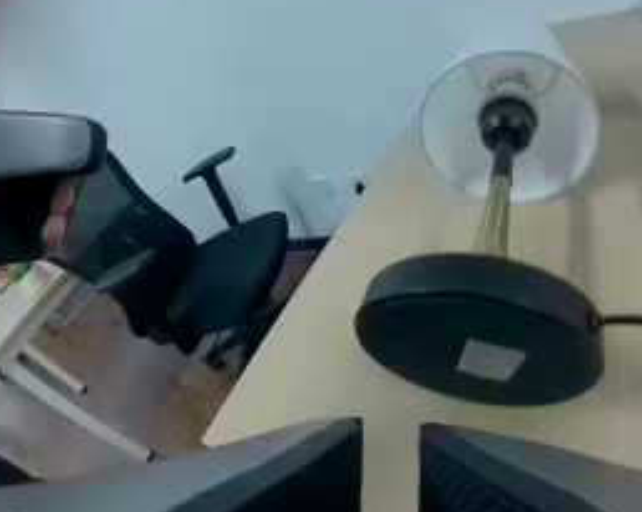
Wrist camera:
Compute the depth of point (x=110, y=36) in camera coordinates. 59.4in
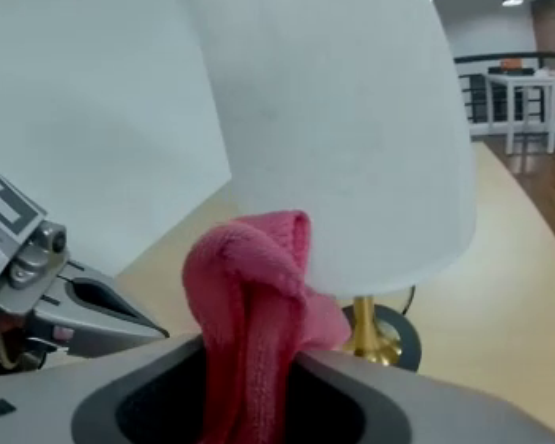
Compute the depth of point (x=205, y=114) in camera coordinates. 37.6in
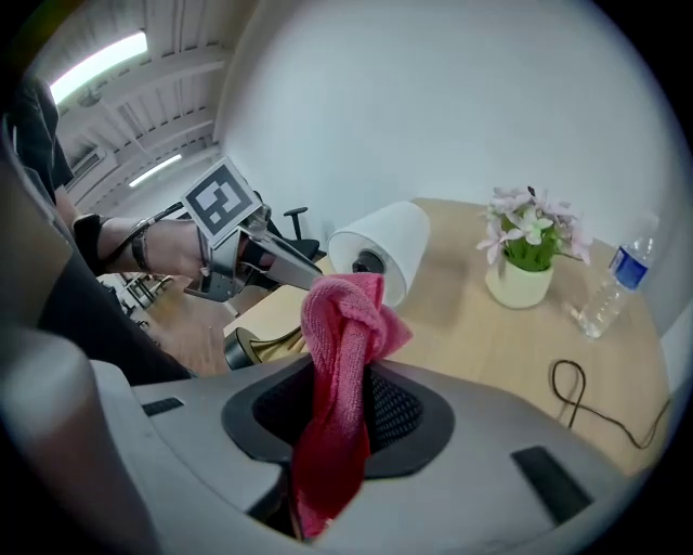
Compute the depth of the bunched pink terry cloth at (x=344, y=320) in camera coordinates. 3.9in
